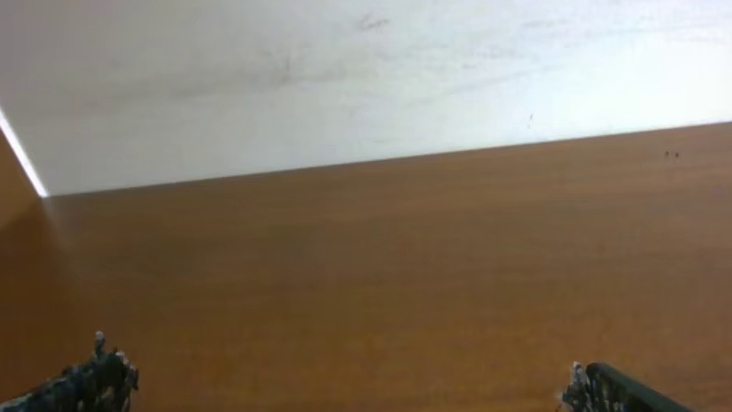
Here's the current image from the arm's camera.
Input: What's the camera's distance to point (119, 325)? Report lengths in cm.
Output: Depth: 39.4 cm.
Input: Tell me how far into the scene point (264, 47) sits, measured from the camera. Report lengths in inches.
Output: It's about 22.4 in away.
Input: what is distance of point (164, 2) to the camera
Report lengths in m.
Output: 0.551 m or so.
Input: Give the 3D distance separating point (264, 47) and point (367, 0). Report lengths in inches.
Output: It comes to 5.3 in.
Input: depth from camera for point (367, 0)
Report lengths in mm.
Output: Somewhere near 540 mm.
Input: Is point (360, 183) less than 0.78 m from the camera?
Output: Yes
